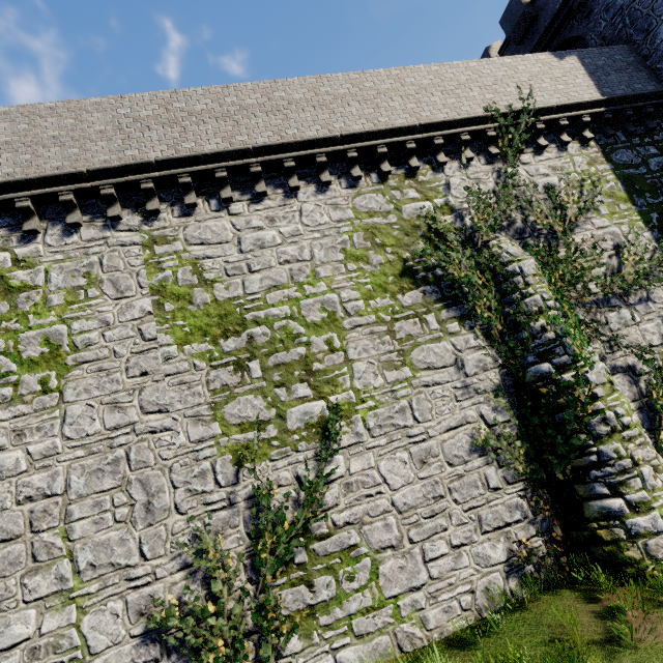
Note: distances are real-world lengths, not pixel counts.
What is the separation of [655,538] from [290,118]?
46.0ft

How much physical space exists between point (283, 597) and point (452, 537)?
4042 millimetres

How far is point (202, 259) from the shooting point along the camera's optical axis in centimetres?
904

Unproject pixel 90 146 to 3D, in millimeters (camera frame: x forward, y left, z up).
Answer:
(9039, 6567, 5042)

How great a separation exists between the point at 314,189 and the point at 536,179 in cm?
766

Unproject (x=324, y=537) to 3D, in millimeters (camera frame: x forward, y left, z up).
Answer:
(7516, 153, -4662)

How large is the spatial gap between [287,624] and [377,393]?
528 centimetres

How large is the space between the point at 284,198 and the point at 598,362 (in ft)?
31.7

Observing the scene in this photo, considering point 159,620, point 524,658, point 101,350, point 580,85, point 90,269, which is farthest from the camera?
point 580,85

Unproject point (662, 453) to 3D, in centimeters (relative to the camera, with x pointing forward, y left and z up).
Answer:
(908, -906, -333)

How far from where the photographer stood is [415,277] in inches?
382

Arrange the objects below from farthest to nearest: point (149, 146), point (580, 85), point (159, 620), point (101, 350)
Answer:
point (580, 85), point (149, 146), point (101, 350), point (159, 620)

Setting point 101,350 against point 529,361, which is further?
point 529,361

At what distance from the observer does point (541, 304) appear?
30.1 feet

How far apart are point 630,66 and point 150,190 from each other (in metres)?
18.2

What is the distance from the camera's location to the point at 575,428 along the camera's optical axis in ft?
26.5

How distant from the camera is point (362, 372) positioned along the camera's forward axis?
28.5 ft

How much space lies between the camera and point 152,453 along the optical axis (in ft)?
24.8

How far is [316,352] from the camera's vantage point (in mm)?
8695

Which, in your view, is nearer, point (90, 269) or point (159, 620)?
point (159, 620)

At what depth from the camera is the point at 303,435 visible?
807 centimetres

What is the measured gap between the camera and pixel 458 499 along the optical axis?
809cm
